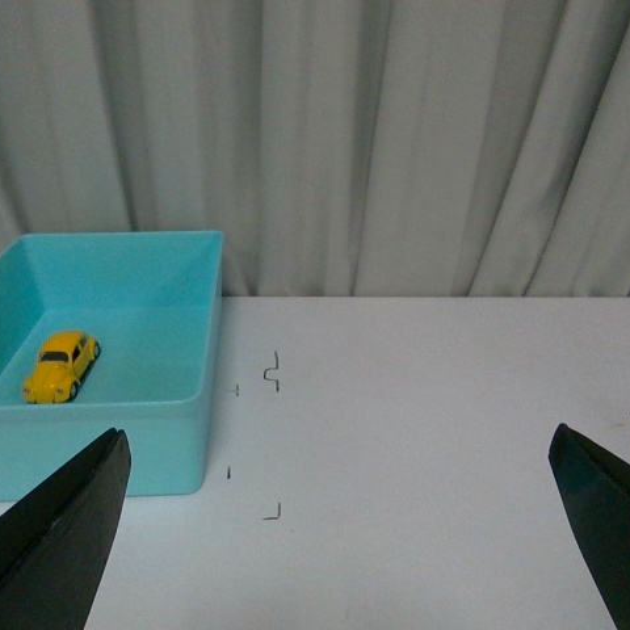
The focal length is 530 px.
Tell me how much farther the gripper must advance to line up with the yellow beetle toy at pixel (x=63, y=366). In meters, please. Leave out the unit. 0.328
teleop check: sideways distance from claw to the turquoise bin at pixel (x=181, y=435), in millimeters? left 80
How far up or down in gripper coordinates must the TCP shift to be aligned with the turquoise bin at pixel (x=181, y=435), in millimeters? down 180
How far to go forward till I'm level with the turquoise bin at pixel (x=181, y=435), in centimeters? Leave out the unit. 19.9
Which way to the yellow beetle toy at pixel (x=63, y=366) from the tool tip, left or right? left
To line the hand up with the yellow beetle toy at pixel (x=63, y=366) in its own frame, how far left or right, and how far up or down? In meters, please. left 0.216, down 0.212
